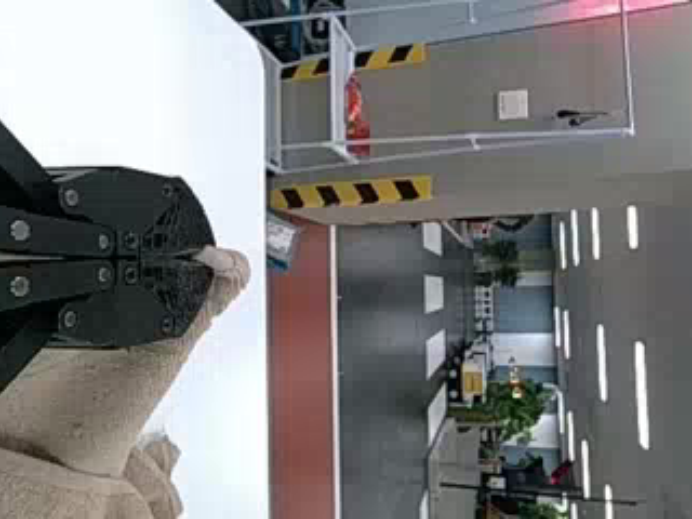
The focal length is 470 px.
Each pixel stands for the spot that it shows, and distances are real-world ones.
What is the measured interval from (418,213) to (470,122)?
65.2 cm

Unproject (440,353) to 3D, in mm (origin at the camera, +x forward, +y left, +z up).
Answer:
(7703, -1569, -1558)

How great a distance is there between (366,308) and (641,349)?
375.7cm

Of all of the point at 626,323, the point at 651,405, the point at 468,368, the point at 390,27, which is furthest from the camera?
the point at 468,368

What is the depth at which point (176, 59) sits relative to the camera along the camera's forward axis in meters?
0.469

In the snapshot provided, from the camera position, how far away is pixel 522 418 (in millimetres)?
8271

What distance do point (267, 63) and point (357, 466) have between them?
289.2cm

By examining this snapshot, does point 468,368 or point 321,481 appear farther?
point 468,368

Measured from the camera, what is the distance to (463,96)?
79.95 inches

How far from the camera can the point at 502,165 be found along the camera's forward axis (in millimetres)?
1954

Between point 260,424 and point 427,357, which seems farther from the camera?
point 427,357

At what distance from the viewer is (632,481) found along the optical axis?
19.725 ft

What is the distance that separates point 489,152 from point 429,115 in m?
0.323

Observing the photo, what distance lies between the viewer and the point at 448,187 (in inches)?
80.53

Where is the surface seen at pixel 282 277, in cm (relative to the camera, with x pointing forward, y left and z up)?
(253.2, 33.6, -9.8)

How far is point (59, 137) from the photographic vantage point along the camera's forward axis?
349mm

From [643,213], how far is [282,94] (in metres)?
4.856

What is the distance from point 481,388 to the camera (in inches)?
326.22

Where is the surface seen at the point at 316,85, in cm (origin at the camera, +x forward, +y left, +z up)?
(225.3, 13.7, 83.7)

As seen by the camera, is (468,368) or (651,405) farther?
(468,368)

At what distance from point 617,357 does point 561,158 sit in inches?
238.72

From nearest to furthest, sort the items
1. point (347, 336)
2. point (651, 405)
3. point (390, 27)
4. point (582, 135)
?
point (582, 135) < point (390, 27) < point (347, 336) < point (651, 405)

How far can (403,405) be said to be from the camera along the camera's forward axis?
5.105 metres
